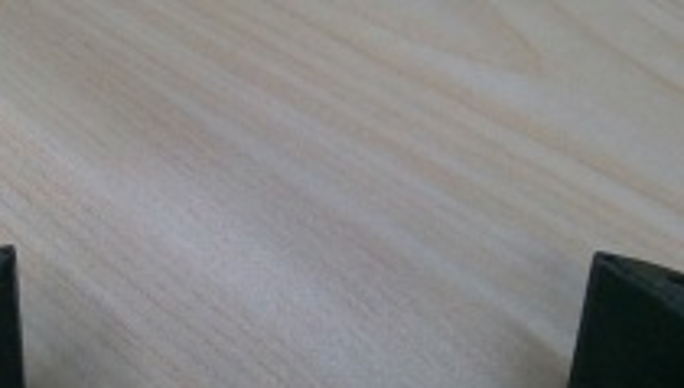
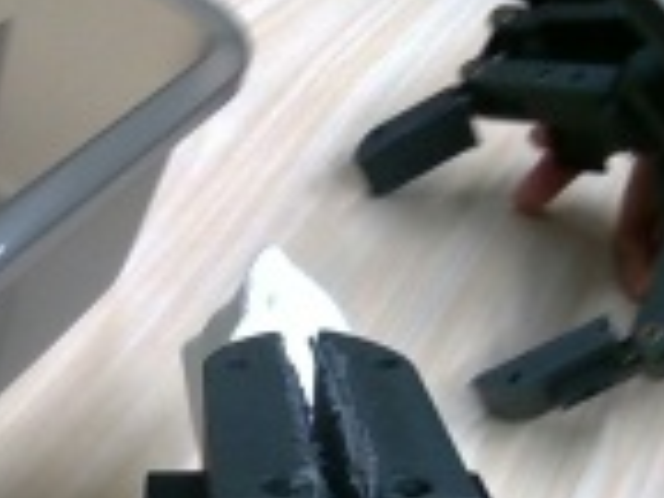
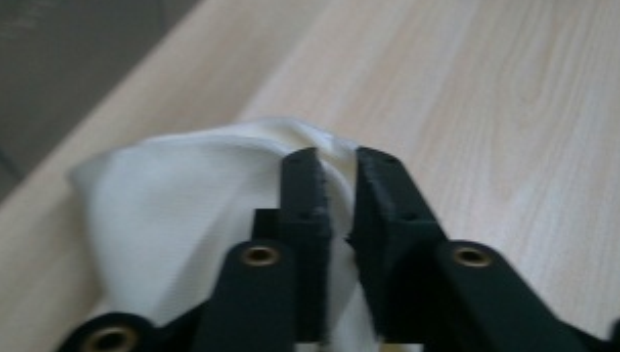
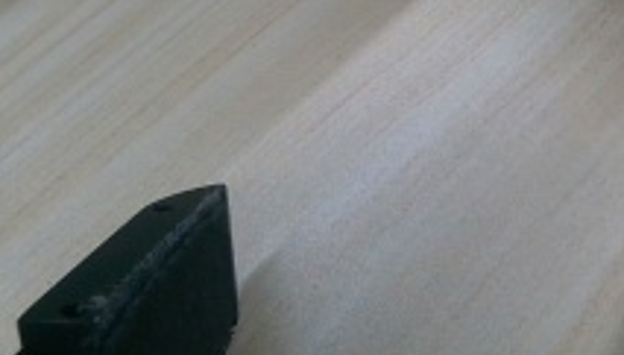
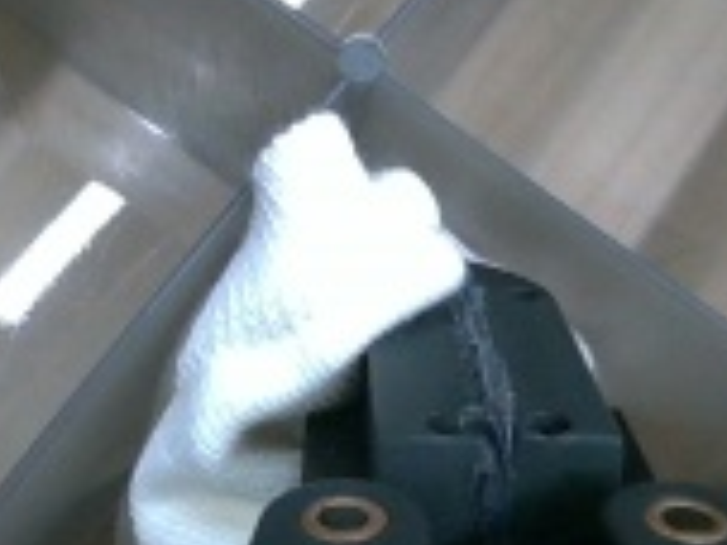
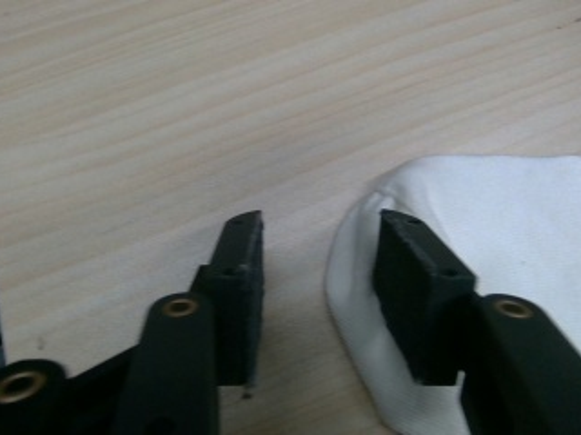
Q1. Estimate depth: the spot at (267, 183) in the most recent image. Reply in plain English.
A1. It's roughly 12.7 cm from the lens.

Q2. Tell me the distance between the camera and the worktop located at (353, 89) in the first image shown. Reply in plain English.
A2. 13.3 cm.

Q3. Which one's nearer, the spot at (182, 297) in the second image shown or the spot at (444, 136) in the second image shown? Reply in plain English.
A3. Looks like the spot at (182, 297) in the second image shown.

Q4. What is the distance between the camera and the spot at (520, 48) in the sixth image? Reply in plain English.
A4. Somewhere near 14.7 cm.

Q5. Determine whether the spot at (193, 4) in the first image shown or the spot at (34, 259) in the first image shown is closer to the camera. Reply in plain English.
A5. The spot at (34, 259) in the first image shown, I think.

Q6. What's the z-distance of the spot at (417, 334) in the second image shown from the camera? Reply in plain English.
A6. Its depth is about 30.8 cm.

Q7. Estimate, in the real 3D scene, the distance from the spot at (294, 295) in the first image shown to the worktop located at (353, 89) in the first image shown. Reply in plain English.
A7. Approximately 4.3 cm.

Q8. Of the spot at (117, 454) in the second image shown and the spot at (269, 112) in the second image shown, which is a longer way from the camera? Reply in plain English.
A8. It's the spot at (269, 112) in the second image shown.

